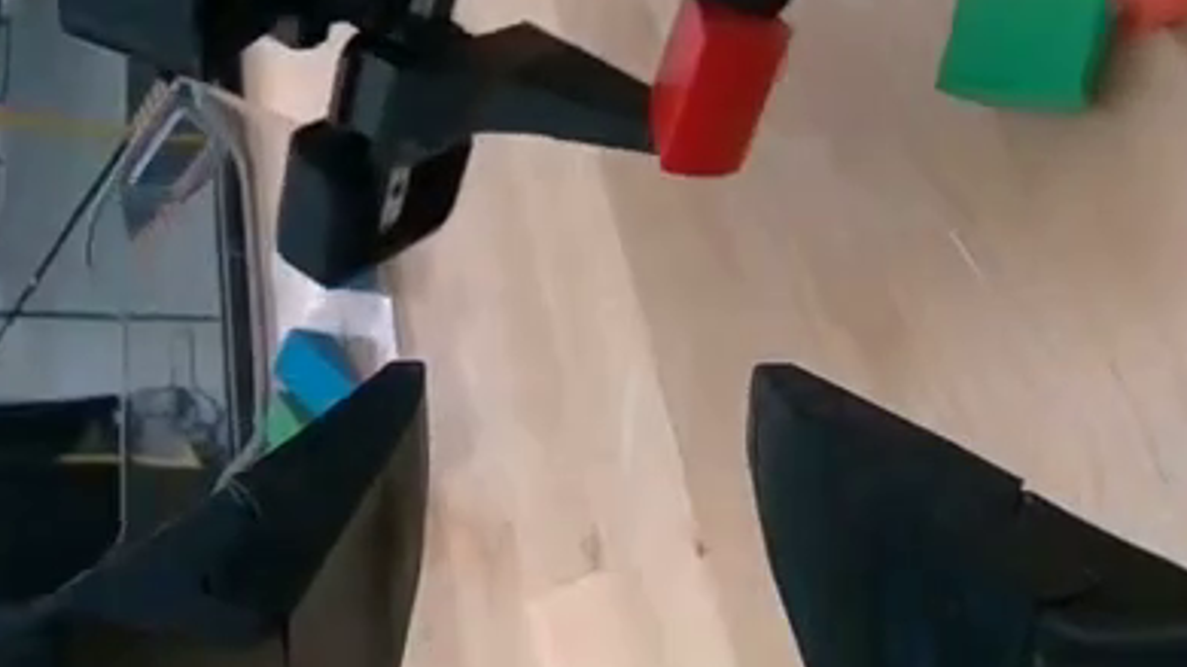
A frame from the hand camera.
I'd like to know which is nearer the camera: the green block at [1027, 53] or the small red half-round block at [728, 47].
The small red half-round block
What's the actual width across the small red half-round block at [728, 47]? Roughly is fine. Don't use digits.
Twenty-four millimetres
